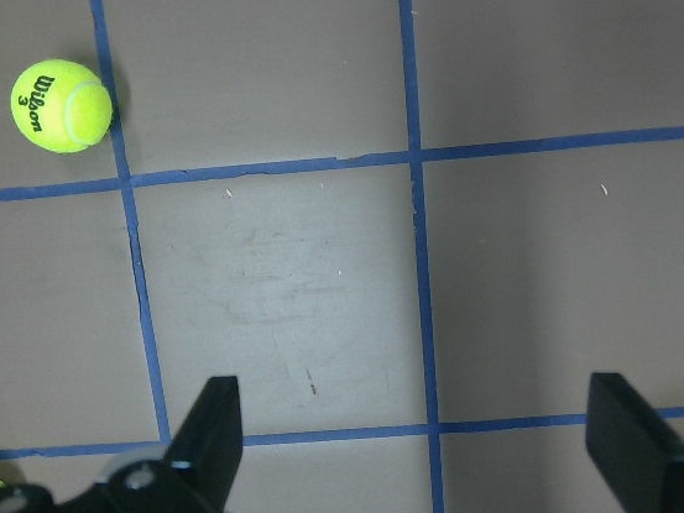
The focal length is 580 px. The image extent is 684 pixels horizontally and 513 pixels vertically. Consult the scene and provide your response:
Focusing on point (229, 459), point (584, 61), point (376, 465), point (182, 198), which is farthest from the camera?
point (376, 465)

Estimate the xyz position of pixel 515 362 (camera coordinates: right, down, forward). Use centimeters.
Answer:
(14.8, 9.1, 48.9)

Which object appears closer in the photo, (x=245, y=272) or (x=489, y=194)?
(x=489, y=194)

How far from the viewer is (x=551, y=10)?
1.410 feet

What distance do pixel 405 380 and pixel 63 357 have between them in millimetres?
299

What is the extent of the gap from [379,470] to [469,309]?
168mm

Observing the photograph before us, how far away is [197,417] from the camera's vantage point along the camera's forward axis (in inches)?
4.88

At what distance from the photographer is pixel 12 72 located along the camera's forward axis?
0.472 metres

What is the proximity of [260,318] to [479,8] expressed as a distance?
30.5cm

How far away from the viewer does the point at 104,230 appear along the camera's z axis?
0.494 m

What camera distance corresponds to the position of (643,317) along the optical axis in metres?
0.472

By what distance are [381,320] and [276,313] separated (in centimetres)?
9.0

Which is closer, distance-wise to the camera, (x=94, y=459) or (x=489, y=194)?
(x=489, y=194)

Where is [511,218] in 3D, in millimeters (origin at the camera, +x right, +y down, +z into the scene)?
(138, -31, 464)

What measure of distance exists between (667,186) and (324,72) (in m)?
0.287

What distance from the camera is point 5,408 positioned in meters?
0.536

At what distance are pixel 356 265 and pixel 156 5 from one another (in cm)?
25.7

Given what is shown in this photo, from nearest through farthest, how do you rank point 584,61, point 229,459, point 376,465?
point 229,459 < point 584,61 < point 376,465

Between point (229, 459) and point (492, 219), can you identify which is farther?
point (492, 219)

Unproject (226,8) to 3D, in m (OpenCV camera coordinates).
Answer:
(-0.089, -0.192, 0.449)

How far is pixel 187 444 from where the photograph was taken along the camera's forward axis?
114 mm

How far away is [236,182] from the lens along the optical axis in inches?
18.75

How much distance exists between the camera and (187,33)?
455mm
